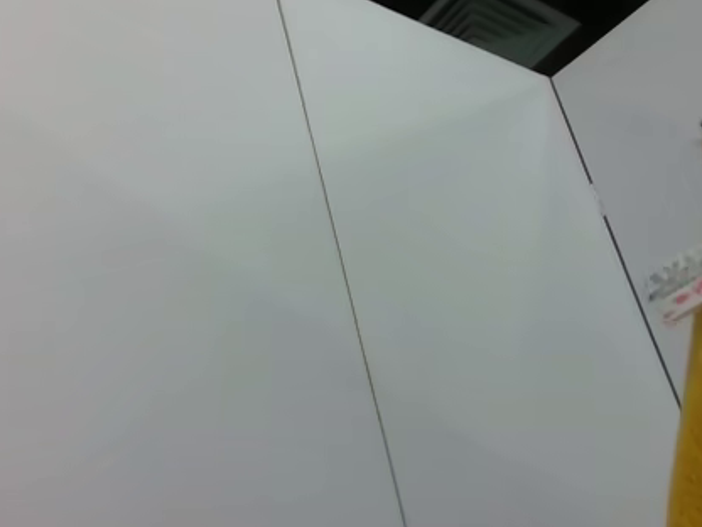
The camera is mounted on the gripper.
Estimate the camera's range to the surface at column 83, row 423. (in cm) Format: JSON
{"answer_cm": 53.6}

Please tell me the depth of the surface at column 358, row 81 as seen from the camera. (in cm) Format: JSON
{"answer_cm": 88.9}

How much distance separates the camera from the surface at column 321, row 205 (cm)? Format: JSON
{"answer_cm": 75.9}

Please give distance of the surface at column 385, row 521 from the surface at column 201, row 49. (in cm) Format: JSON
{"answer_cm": 37.7}

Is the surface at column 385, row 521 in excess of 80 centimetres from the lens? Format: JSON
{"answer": false}

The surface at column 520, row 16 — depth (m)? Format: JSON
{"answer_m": 2.708}

